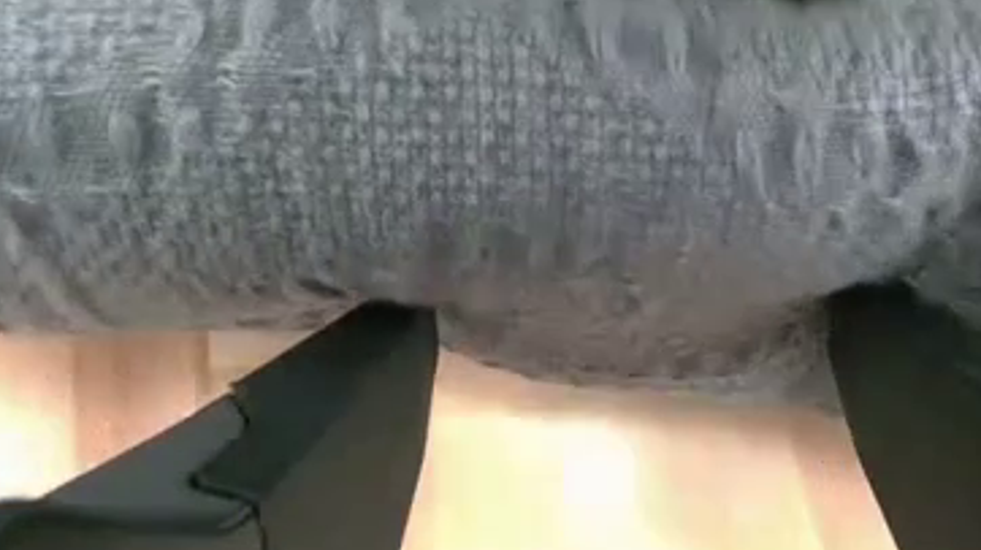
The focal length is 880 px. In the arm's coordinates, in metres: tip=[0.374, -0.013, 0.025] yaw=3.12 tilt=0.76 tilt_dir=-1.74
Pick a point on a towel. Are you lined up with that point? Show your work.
Towel: pixel (513, 142)
Spot straight below the gripper: (652, 321)
Gap right in the picture ≈ -0.019 m
Gap up in the picture ≈ 0.011 m
Picture right, in the arm's axes = (cos(yaw), sin(yaw)) = (cos(3.12), sin(3.12)) = (-1.000, 0.022)
Picture up, in the arm's axes = (-sin(yaw), cos(yaw)) = (-0.022, -1.000)
Move = gap right × picture right + gap up × picture up = -0.019 × (-1.000, 0.022) + 0.011 × (-0.022, -1.000) = (0.019, -0.011) m
Goal = tip + move = (0.374, -0.013) + (0.019, -0.011) = (0.393, -0.024) m
Length of the move = √(0.019² + (-0.011)²) = 0.022 m
Lined up (within 0.02 m)? 0.022 ≥ 0.02, so no
